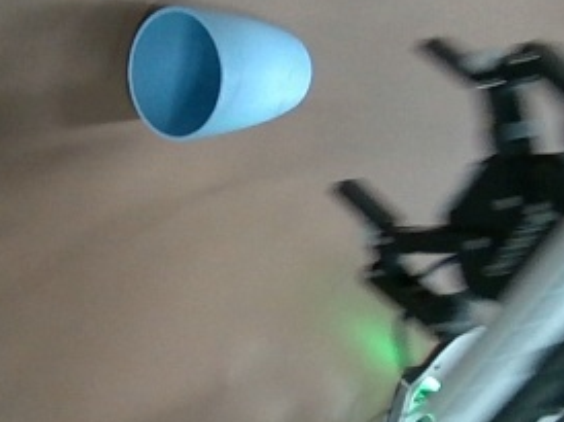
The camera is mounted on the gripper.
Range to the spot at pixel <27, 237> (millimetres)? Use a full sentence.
The spot at pixel <27, 237> is at a depth of 507 millimetres.
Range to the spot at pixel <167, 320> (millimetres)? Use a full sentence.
The spot at pixel <167, 320> is at a depth of 655 millimetres.
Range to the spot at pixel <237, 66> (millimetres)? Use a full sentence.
The spot at pixel <237, 66> is at a depth of 462 millimetres.
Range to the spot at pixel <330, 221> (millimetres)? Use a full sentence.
The spot at pixel <330, 221> is at a depth of 748 millimetres.
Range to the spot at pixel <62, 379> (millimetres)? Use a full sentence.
The spot at pixel <62, 379> is at a depth of 600 millimetres.
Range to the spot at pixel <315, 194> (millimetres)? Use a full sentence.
The spot at pixel <315, 194> is at a depth of 711 millimetres.
